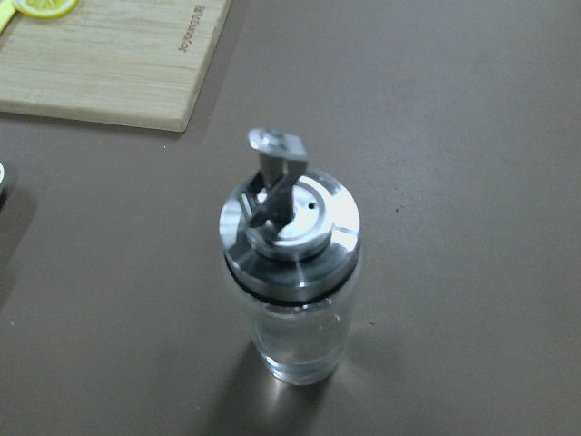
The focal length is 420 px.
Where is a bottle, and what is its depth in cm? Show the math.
Position in the image: (289, 222)
Edge pixels: (224, 257), (359, 257)
Span in the image = 359 - 224 = 135 px
Physical span ~ 4.9 cm
Distance from the camera = focal length * physical span / span in the image = 420 * 4.9 / 135 = 15.2 cm
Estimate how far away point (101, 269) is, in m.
0.321
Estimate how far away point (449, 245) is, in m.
0.325
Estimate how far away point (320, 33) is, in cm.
44.3
